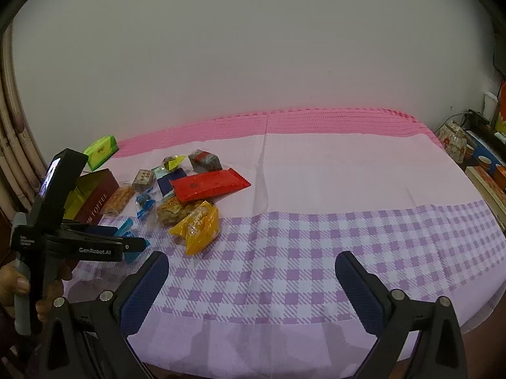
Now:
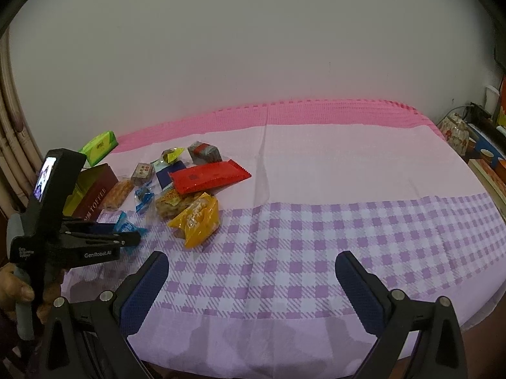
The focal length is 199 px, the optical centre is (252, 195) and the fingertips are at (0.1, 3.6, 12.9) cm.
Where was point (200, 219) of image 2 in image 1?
[201, 227]
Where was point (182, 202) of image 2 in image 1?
[183, 210]
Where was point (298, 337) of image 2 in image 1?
[295, 341]
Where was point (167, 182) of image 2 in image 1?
[168, 189]
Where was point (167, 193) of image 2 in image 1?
[168, 200]
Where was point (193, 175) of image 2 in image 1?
[194, 183]
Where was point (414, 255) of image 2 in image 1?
[409, 263]
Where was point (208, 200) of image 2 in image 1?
[208, 208]
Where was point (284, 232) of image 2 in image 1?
[281, 240]
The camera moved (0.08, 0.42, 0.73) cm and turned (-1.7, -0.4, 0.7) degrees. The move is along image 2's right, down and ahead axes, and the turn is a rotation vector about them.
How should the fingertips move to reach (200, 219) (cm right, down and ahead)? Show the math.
Same point in image 1: (201, 227)
Lens distortion: small
Without the rotation = (201, 227) rotated by (1.7, 0.4, -0.7) degrees = (203, 222)
Parallax in x = 203 − 200 = 3 px, too small to triangulate
Depth by eye ≈ 20.8 cm
Right of the camera ≈ -5.6 cm
Down from the camera ≈ 2.6 cm
From the fingertips = (right, down, depth) − fingertips = (-5.6, 2.6, 20.8) − (0.1, 3.6, 12.9) = (-5.7, -1.0, 7.9) cm
Between the fingers? no
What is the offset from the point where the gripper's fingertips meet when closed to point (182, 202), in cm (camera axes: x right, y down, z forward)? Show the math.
Same point in image 1: (183, 210)
Lens distortion: small
Without the rotation = (183, 210) rotated by (1.7, 0.4, -0.7) degrees = (185, 205)
Parallax in x = 185 − 182 = 3 px, too small to triangulate
Depth by eye ≈ 25.6 cm
Right of the camera ≈ -9.4 cm
Down from the camera ≈ 1.0 cm
From the fingertips = (right, down, depth) − fingertips = (-9.4, 1.0, 25.6) − (0.1, 3.6, 12.9) = (-9.5, -2.6, 12.7) cm
Between the fingers? no
